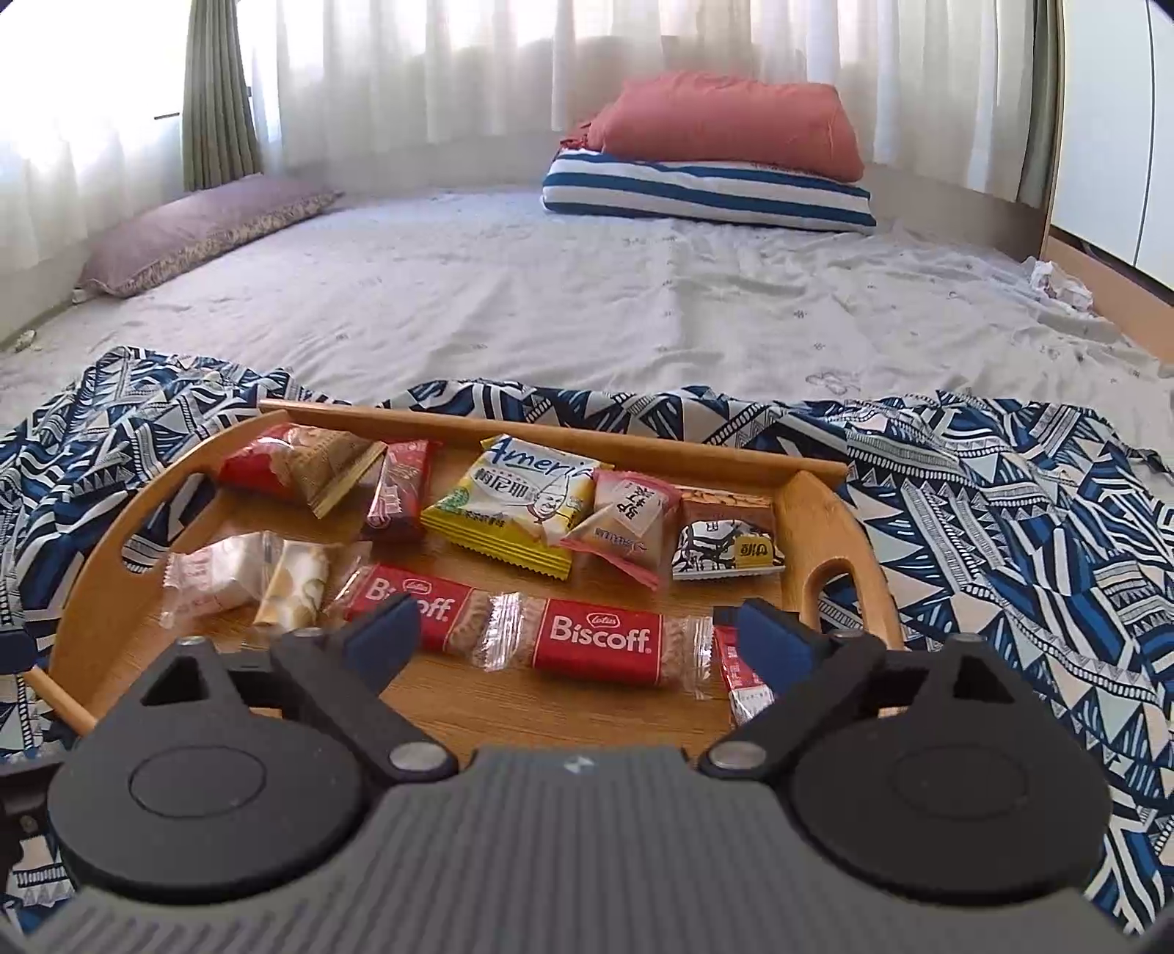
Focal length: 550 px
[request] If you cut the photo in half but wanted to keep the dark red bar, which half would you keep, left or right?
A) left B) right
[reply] A)
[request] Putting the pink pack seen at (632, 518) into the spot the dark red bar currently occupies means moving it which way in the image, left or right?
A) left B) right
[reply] A)
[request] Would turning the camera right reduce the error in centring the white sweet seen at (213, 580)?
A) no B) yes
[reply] A)
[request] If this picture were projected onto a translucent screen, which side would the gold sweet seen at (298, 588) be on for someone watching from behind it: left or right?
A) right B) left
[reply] A)
